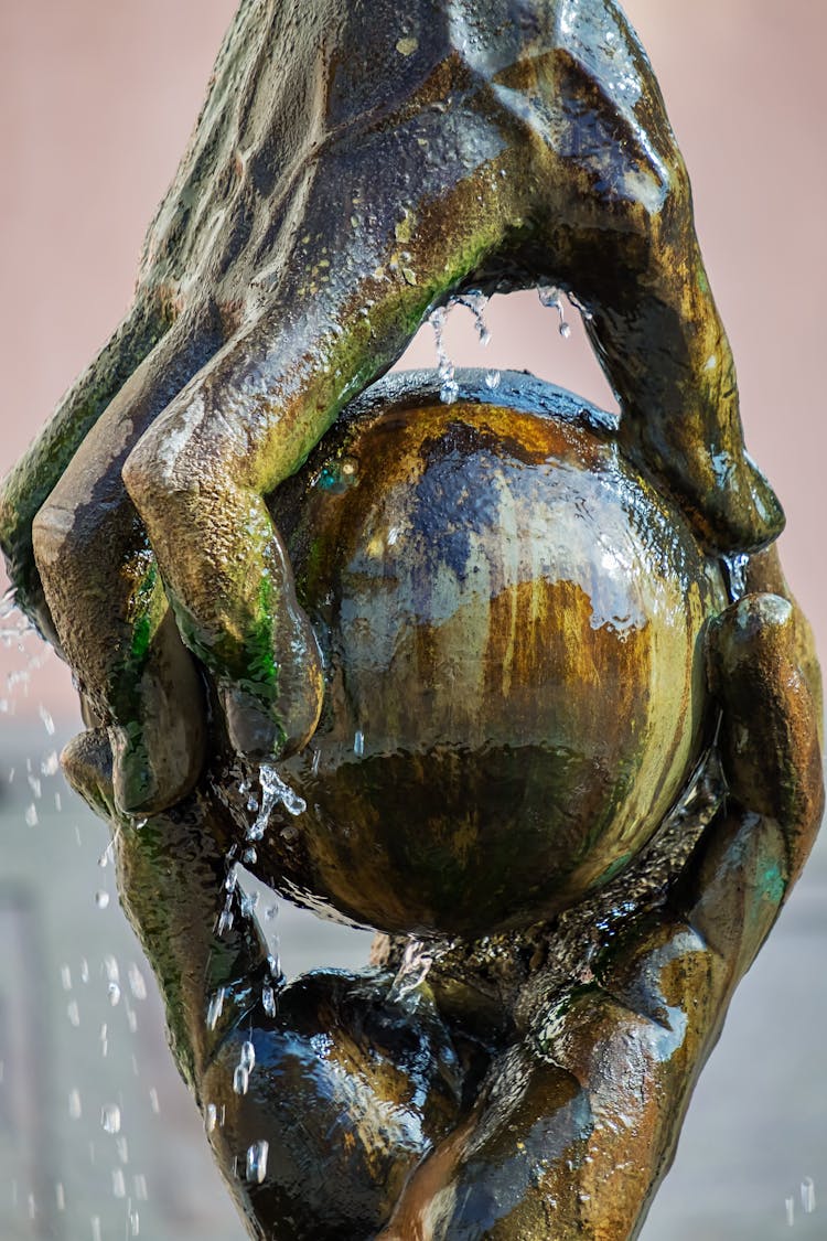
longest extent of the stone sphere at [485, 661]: 12.0 centimeters
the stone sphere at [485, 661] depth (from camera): 53.9 centimeters
